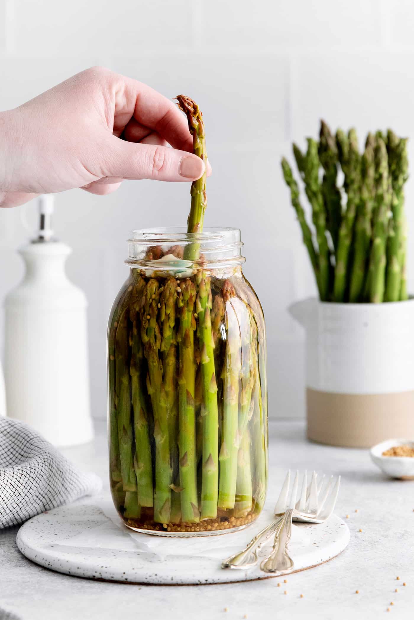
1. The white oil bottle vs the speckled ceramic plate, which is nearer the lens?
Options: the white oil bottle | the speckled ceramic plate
the speckled ceramic plate
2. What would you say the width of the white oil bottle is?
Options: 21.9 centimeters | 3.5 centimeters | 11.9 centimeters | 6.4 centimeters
6.4 centimeters
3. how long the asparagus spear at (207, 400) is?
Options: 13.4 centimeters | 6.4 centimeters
13.4 centimeters
